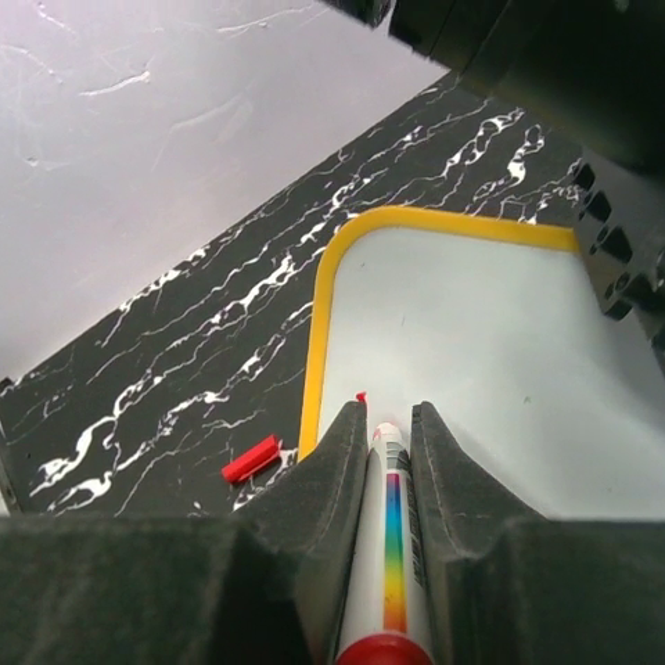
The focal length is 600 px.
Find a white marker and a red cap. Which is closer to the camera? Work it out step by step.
White marker: at (387, 513), depth ≈ 10.1 cm
Red cap: at (252, 459), depth ≈ 40.1 cm
Compare the depths: 10.1 < 40.1
Closer: white marker
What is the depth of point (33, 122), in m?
0.475
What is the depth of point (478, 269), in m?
0.164
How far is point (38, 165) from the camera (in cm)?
49.3
